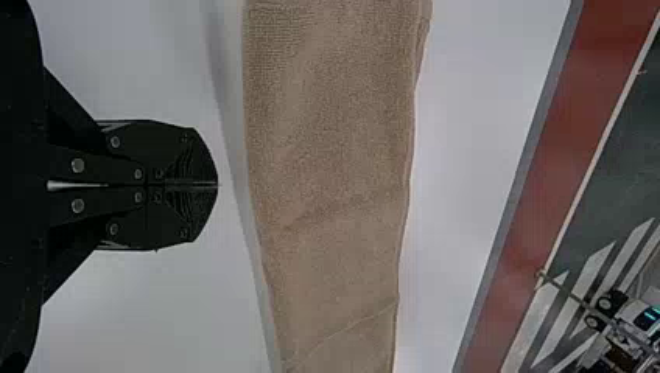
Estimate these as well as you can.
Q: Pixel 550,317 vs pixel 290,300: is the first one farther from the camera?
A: yes
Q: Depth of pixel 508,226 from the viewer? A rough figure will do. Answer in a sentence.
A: Seen from the camera, pixel 508,226 lies at a depth of 2.4 m.
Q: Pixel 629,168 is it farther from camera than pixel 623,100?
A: yes
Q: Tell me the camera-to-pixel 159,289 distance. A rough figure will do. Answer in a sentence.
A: Seen from the camera, pixel 159,289 lies at a depth of 0.3 m.
